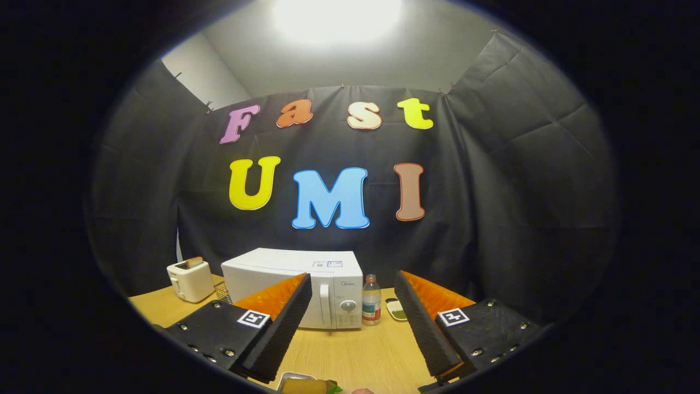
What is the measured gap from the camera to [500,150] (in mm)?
513

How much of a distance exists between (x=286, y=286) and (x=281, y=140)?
3.027 ft

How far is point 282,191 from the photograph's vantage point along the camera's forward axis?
798 mm

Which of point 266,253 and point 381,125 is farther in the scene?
point 381,125

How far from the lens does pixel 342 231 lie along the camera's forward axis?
0.769 m

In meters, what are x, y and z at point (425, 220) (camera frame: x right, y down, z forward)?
(0.322, 0.088, 0.775)

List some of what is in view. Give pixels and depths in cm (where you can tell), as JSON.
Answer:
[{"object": "white microwave", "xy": [310, 264], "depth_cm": 46.8}, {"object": "white toaster", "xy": [190, 280]}, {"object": "vertical handle", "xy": [325, 306], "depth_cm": 36.7}, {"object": "small white plate", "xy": [292, 376]}, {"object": "small dish", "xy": [397, 310], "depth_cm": 50.3}, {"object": "wooden table", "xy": [355, 350]}]

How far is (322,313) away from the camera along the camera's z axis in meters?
0.370

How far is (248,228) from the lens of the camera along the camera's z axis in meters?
0.768

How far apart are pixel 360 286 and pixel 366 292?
0.219 ft

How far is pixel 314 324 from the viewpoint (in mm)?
380

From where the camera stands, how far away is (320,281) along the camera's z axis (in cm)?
38.5

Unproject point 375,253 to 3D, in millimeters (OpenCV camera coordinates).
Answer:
(92, 246, 757)

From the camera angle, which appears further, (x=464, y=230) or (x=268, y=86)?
(x=268, y=86)

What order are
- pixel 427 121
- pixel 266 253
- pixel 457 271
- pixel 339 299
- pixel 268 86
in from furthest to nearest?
1. pixel 268 86
2. pixel 427 121
3. pixel 457 271
4. pixel 266 253
5. pixel 339 299

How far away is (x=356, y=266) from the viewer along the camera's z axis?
0.460m

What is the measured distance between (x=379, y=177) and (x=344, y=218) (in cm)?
26.6

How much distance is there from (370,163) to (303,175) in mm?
321
